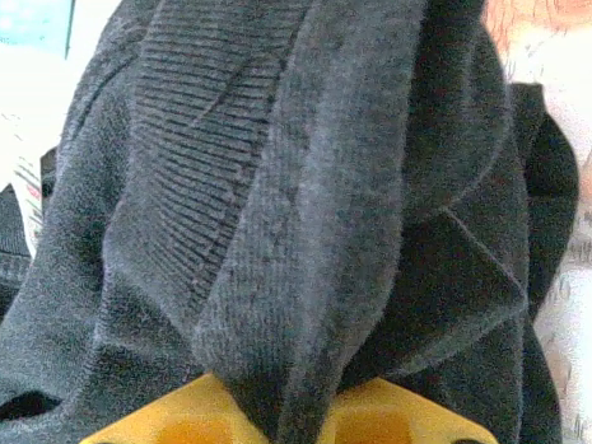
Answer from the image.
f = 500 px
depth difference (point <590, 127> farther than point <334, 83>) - 10.2cm.
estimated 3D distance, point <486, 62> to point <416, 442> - 5.5cm.
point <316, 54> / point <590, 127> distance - 13.7cm.
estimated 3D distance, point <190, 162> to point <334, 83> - 2.8cm.
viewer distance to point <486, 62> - 7.5cm.
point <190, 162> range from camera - 7.6cm.
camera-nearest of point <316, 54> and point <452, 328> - Point <316, 54>.
